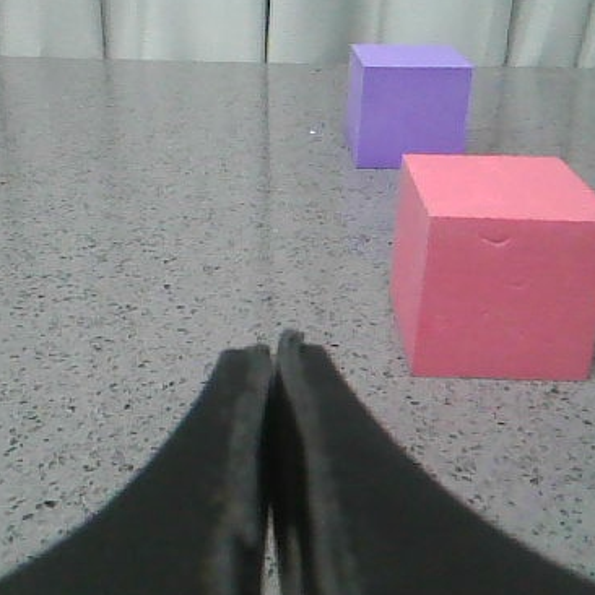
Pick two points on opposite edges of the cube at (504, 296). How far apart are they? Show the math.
True span ≈ 8.0 cm
Endpoints: (502, 378), (508, 157)
Span in the image = √((508 - 502)² + (378 - 157)²) = 221 px
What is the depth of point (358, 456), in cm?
8.5
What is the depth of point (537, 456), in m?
0.235
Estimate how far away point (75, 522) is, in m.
0.212
